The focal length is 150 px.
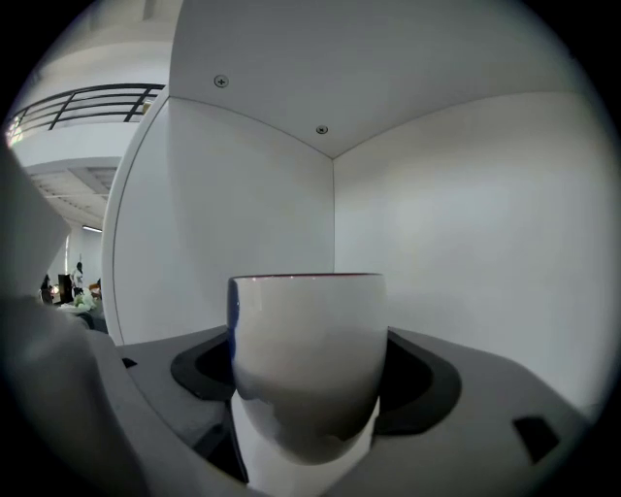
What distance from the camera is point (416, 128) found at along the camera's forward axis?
0.120 m

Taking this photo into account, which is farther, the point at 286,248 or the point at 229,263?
the point at 286,248

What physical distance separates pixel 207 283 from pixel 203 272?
0.036ft

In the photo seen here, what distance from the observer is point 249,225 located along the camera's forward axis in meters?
0.140

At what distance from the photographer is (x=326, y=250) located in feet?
0.682

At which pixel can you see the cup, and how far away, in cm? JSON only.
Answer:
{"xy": [309, 340], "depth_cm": 5.0}

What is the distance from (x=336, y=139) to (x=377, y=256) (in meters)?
0.170

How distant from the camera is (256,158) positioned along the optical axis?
144 mm

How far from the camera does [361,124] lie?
0.144 meters

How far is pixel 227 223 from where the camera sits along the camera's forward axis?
12.6cm

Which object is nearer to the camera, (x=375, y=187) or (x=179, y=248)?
(x=179, y=248)

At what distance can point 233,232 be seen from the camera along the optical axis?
12.9 cm

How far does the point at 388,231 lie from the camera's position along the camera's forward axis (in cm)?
15.7

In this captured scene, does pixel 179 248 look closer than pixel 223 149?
Yes

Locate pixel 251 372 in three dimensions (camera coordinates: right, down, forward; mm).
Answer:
(-27, 57, 54)

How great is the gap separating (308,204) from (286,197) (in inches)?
1.29

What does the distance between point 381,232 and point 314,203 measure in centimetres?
9.6

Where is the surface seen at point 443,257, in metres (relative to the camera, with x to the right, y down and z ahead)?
(0.126, 0.008, 0.110)
